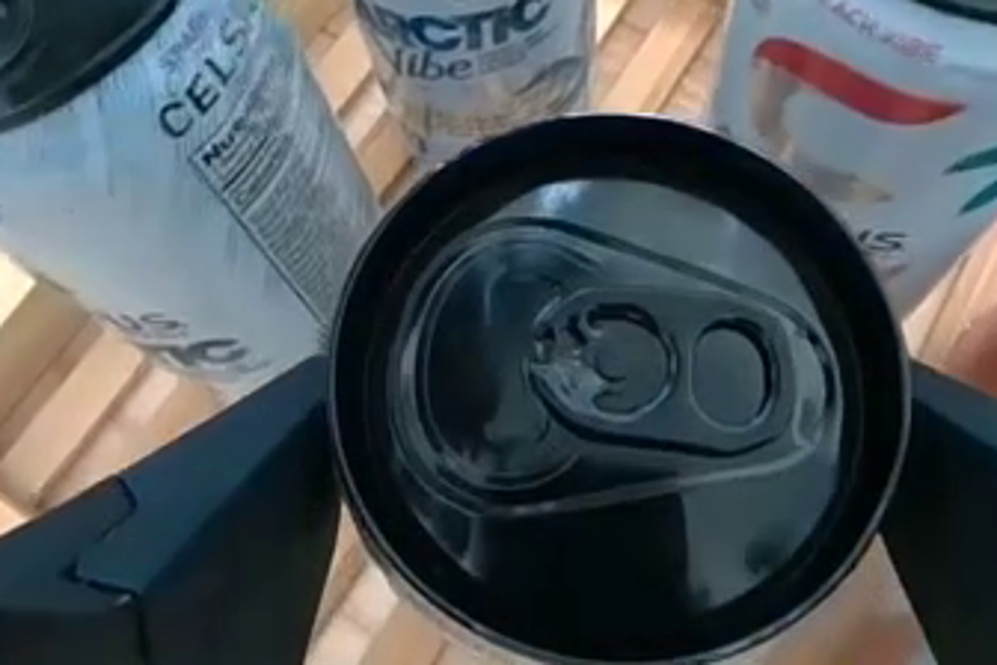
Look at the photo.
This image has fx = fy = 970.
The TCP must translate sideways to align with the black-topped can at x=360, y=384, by 27mm to the left.
